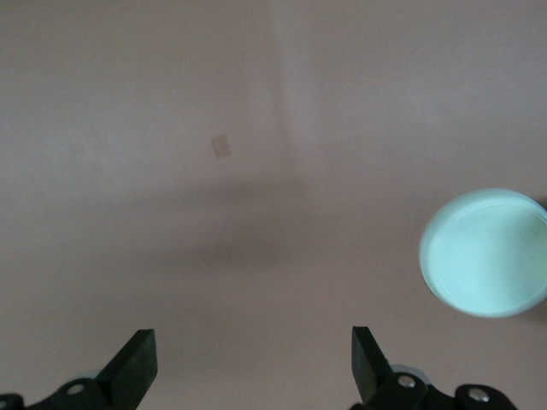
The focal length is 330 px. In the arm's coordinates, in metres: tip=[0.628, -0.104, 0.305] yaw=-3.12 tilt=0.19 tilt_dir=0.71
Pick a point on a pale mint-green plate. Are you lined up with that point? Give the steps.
Pale mint-green plate: at (483, 245)
Spot straight below the gripper: (301, 205)
Gap right in the picture ≈ 0.244 m
Gap up in the picture ≈ -0.051 m
Picture right, in the arm's axes = (cos(yaw), sin(yaw)) = (cos(-3.12), sin(-3.12)) = (-1.000, -0.022)
Picture up, in the arm's axes = (-sin(yaw), cos(yaw)) = (0.022, -1.000)
Move = gap right × picture right + gap up × picture up = 0.244 × (-1.000, -0.022) + (-0.051) × (0.022, -1.000) = (-0.245, 0.046) m
Goal = tip + move = (0.628, -0.104) + (-0.245, 0.046) = (0.383, -0.058) m
Distance to move = √((-0.245)² + 0.046²) = 0.249 m
Lined up (within 0.02 m)? 0.249 ≥ 0.02, so no
